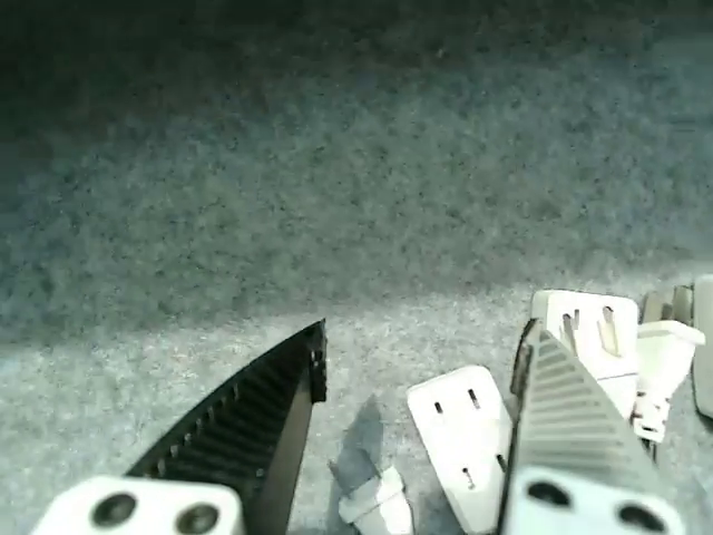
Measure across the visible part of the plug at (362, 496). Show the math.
Actual size ≈ 2.3 cm
Edge pixels: (338, 502), (404, 488)
Size in the image = √((404 − 338)² + (502 − 488)²) = 67 px
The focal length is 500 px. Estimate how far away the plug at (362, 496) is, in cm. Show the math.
Distance = focal length × actual size / size in the image = 500 × 2.3 / 67 = 17.2 cm
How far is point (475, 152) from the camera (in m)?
0.178
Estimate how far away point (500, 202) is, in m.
0.177
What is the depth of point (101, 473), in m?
0.178
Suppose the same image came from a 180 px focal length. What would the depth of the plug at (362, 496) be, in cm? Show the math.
Distance = focal length × actual size / size in the image = 180 × 2.3 / 67 = 6.2 cm
